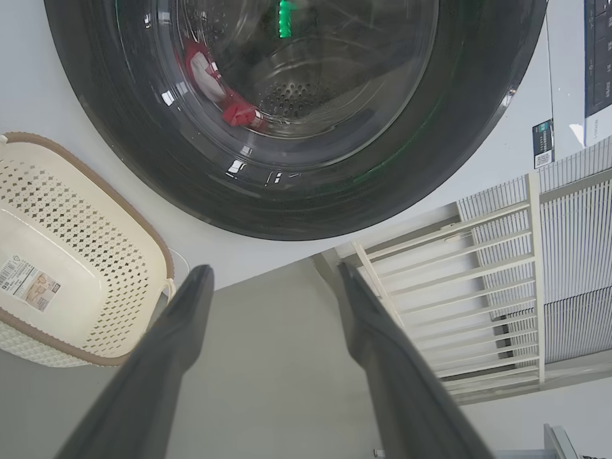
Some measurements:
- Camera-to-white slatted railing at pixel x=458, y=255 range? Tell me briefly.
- Maybe 183.0cm.
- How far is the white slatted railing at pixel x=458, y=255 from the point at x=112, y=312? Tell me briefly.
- Roughly 179.4cm in a straight line.
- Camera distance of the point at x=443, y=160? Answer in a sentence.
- It's 39.3cm away.
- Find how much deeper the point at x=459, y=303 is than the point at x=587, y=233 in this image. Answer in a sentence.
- That's about 36.7cm.
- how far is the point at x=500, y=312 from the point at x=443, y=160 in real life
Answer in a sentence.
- It comes to 214.0cm.
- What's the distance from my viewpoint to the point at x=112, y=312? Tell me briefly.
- Roughly 48.1cm.
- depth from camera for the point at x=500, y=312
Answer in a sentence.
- That's 211.0cm.
